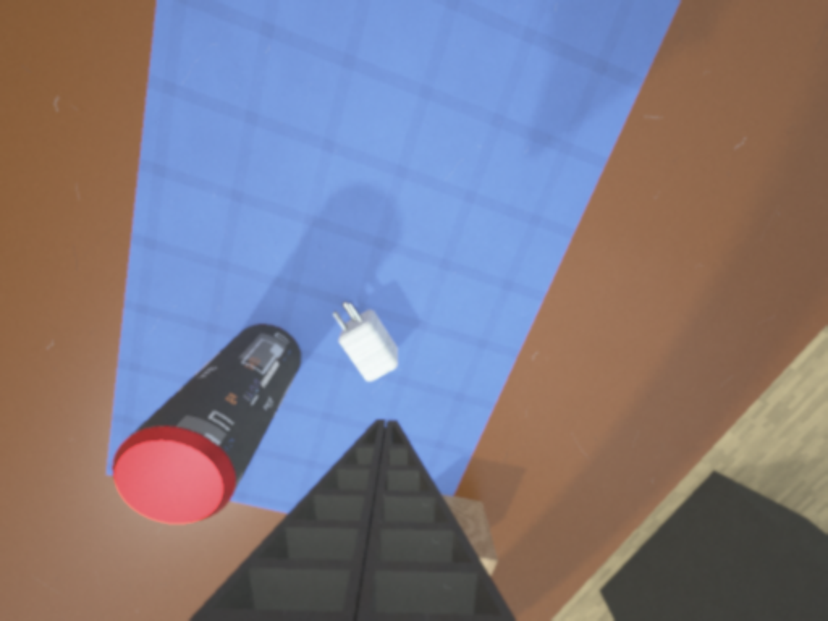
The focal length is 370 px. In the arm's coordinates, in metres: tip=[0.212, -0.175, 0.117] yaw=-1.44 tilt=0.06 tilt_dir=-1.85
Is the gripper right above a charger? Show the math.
Charger: at (367, 343)
Where the gripper would land: (391, 310)
Offset right in the picture ≈ -0.016 m
Offset up in the picture ≈ -0.013 m
Picture right, in the arm's axes = (cos(yaw), sin(yaw)) = (cos(-1.44), sin(-1.44)) = (0.130, -0.991)
Picture up, in the arm's axes = (-sin(yaw), cos(yaw)) = (0.991, 0.130)
Move = offset right · picture right + offset up · picture up = -0.016 · (0.130, -0.991) + (-0.013) · (0.991, 0.130) = (-0.015, 0.014) m
Target = tip + move = (0.212, -0.175) + (-0.015, 0.014) = (0.197, -0.161) m
Distance to move = √((-0.015)² + 0.014²) = 0.021 m
Lined up (within 0.02 m)? 0.021 ≥ 0.02, so no
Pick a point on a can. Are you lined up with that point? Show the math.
Can: at (207, 429)
Where the gripper would land: (391, 310)
Offset right in the picture ≈ -0.080 m
Offset up in the picture ≈ -0.015 m
Picture right, in the arm's axes = (cos(yaw), sin(yaw)) = (cos(-1.44), sin(-1.44)) = (0.130, -0.991)
Picture up, in the arm's axes = (-sin(yaw), cos(yaw)) = (0.991, 0.130)
Move = offset right · picture right + offset up · picture up = -0.080 · (0.130, -0.991) + (-0.015) · (0.991, 0.130) = (-0.025, 0.077) m
Target = tip + move = (0.212, -0.175) + (-0.025, 0.077) = (0.187, -0.098) m
Distance to move = √((-0.025)² + 0.077²) = 0.081 m
Lined up (within 0.02 m)? 0.081 ≥ 0.02, so no
